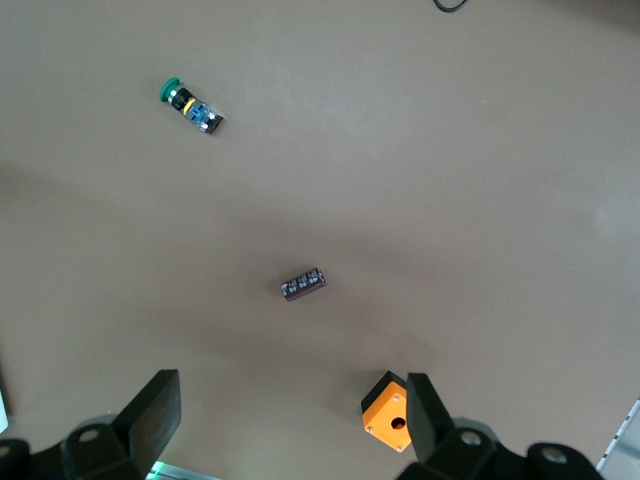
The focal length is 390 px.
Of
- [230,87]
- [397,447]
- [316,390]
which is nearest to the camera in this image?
[230,87]

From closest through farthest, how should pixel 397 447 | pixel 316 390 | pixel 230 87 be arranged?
pixel 230 87 < pixel 397 447 < pixel 316 390

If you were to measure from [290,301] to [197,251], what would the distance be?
160 millimetres

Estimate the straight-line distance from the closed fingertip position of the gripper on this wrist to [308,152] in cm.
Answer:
43.0

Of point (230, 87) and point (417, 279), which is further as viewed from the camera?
point (417, 279)

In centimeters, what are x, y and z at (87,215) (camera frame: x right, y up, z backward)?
(-34.9, 3.9, -57.1)

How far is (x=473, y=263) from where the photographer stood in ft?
1.919

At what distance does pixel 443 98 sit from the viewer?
0.535 meters

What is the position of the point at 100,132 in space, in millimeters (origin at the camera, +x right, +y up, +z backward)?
(-316, 155, -546)

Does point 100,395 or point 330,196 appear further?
point 100,395

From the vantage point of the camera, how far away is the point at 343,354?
0.617 m

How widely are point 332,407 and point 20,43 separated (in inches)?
27.56

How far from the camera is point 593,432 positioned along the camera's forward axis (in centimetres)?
64.6

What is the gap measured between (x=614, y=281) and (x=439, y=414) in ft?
2.064

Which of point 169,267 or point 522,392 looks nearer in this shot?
point 169,267

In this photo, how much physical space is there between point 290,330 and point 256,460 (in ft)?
0.821

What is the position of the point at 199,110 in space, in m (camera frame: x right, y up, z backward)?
(-0.162, 0.173, -0.508)

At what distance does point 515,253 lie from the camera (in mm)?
582

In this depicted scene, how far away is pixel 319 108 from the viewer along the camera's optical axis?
53.8 centimetres

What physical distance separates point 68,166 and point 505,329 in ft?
2.310

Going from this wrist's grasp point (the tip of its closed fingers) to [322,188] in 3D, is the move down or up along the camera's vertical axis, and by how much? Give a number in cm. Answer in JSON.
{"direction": "up", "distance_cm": 13.7}

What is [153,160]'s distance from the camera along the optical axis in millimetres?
554

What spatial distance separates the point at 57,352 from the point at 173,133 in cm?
40.3

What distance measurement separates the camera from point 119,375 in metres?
0.627

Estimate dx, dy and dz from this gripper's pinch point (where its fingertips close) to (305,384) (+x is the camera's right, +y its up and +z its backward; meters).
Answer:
(-0.017, -0.173, -0.465)

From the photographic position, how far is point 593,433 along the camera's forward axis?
2.121 ft

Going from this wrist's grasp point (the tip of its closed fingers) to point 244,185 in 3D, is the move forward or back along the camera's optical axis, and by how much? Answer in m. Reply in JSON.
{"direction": "forward", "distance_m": 0.397}
